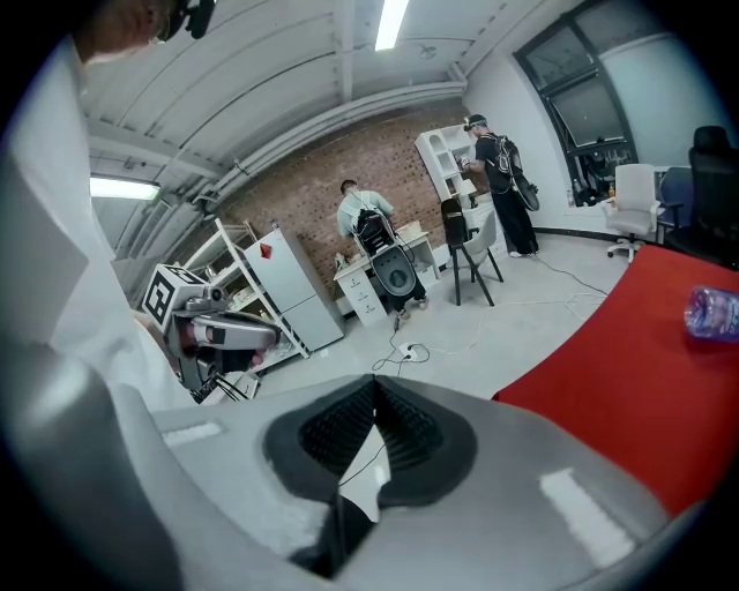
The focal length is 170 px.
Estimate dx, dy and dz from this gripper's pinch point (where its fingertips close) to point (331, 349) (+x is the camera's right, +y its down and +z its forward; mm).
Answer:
(-517, 680, 1969)

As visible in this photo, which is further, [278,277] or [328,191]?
[328,191]

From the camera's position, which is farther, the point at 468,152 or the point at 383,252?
the point at 468,152

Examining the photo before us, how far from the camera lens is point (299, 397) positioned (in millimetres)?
75

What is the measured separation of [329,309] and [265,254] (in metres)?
0.992

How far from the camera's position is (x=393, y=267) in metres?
1.640

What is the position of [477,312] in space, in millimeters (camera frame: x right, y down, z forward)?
(944, 200, 1452)

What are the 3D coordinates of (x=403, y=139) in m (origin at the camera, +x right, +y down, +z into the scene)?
(0.420, -2.162, 2.011)

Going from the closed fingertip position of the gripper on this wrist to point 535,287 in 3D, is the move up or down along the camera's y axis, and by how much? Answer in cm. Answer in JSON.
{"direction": "up", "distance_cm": 7.5}

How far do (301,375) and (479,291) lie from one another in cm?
219.8

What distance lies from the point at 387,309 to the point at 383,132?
251.6 centimetres

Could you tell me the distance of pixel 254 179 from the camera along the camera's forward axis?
194.7 cm

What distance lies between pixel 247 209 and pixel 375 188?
1.865m

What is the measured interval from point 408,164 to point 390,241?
1479mm

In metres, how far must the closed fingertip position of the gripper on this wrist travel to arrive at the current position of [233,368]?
0.235

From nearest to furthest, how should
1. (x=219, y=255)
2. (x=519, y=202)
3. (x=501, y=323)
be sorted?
(x=501, y=323)
(x=519, y=202)
(x=219, y=255)

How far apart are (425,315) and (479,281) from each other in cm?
66.4

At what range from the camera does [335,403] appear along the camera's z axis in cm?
7.6

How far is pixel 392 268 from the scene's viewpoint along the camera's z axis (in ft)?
5.385

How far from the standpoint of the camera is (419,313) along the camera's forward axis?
1.898 meters

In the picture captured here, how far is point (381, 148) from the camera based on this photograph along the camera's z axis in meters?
2.035

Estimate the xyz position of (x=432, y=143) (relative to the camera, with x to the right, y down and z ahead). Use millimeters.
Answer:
(773, -1947, 1845)

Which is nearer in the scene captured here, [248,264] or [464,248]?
[464,248]

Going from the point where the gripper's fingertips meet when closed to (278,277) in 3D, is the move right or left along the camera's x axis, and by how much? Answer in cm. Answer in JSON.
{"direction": "left", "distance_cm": 106.4}

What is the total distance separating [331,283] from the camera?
252.5cm

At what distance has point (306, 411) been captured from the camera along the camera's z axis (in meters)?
0.068

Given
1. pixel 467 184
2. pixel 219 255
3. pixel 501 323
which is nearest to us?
pixel 501 323
